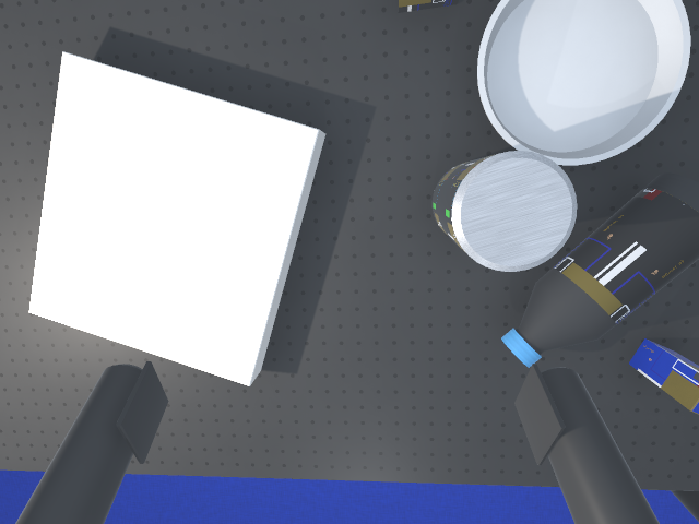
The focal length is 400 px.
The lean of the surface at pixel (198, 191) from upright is 90 degrees.
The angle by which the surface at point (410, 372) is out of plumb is 90 degrees.
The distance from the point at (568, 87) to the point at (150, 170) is 33 cm.
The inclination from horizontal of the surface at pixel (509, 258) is 0 degrees.
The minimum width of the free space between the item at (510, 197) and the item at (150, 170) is 10 cm.
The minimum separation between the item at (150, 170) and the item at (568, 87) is 12 cm.
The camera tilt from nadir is 13 degrees.
